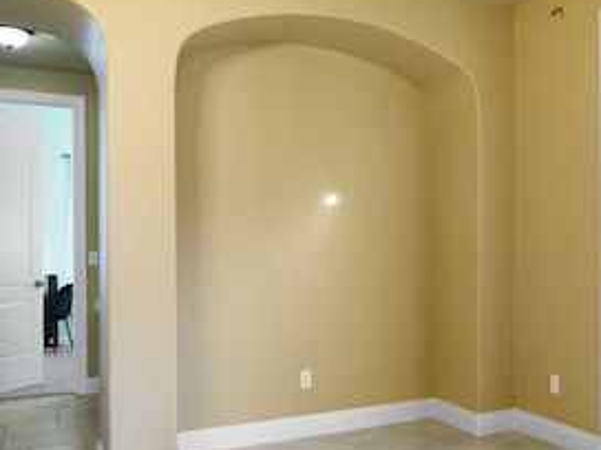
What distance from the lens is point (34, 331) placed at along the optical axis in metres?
6.53

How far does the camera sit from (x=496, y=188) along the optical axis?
4.37 meters

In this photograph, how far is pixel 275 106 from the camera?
4526mm

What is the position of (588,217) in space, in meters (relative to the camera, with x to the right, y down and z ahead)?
(1.69, -0.05, 3.72)

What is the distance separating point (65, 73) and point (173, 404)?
3.61 m

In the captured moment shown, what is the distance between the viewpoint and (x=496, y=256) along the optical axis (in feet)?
14.3

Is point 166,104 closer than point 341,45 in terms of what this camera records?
Yes

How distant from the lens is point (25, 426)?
506cm

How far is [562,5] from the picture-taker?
4.01 metres

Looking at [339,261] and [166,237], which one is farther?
[339,261]

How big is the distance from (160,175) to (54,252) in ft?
26.0

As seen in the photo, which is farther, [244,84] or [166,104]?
[244,84]

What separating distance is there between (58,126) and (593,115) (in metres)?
8.19

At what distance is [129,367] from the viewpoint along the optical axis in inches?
142

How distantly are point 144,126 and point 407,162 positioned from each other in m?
1.92

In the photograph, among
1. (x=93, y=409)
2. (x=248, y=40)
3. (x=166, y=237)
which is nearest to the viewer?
(x=166, y=237)

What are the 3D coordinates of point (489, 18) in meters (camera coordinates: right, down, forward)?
(1.27, -1.38, 4.43)

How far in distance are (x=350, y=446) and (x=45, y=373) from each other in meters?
4.26

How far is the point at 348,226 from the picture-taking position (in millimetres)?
4664

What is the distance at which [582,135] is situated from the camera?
3797 millimetres

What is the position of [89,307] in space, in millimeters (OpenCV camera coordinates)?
(-1724, 717, 6094)

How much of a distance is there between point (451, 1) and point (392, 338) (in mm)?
2314

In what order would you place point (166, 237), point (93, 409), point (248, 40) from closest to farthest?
point (166, 237) < point (248, 40) < point (93, 409)
